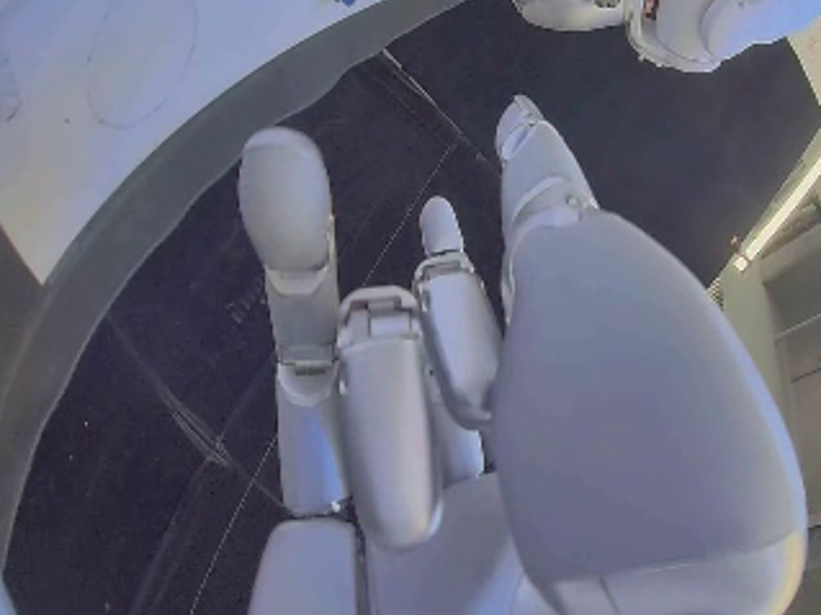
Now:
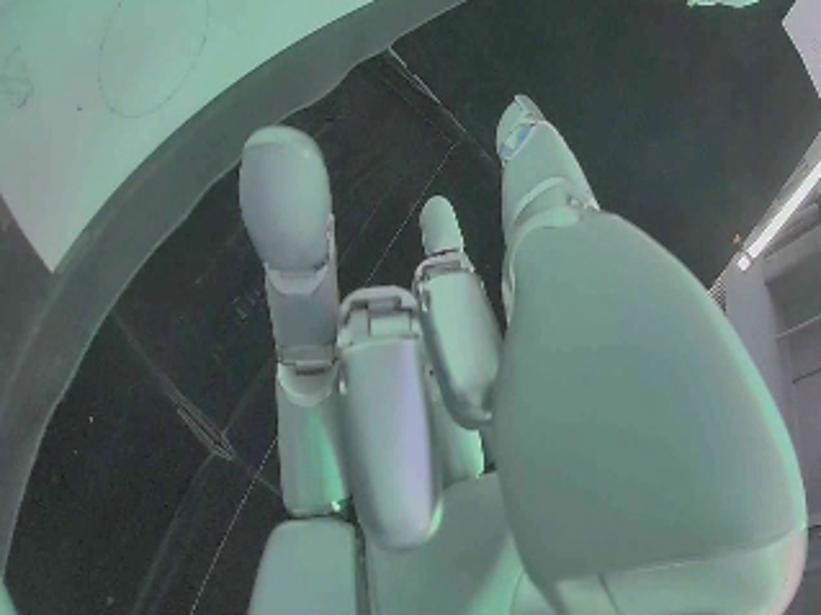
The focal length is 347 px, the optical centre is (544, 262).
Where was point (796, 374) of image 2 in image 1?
[794, 374]
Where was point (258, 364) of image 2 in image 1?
[255, 366]
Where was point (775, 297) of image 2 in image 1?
[773, 297]
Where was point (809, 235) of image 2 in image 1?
[806, 236]
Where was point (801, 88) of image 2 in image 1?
[798, 89]
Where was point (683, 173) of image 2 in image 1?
[680, 175]
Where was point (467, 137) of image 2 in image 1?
[463, 139]
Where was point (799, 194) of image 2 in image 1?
[796, 195]
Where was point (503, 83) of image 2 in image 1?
[500, 84]
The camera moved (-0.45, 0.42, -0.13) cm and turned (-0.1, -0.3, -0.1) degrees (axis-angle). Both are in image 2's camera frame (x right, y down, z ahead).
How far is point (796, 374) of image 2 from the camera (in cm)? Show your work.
Same point in image 1: (794, 374)
Lens distortion: too large to triangulate
Estimated depth ≈ 238.0 cm
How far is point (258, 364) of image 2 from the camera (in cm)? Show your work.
Same point in image 1: (255, 366)
Lens distortion: too large to triangulate
Estimated depth ≈ 53.1 cm
